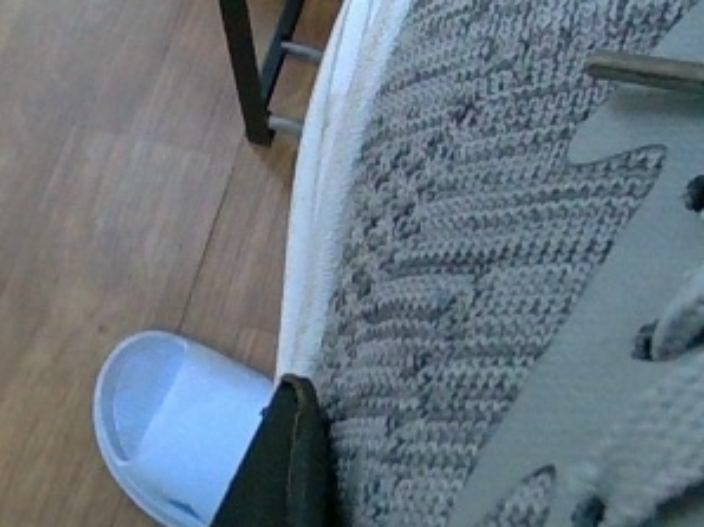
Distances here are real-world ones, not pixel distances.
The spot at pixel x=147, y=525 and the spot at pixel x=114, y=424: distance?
66 millimeters
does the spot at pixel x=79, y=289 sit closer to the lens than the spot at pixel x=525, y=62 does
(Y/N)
N
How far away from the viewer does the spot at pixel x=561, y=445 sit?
70 millimeters
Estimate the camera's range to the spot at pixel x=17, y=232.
658 millimeters
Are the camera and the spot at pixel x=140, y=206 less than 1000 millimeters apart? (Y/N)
Y
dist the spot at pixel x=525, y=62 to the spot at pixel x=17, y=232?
621 millimeters
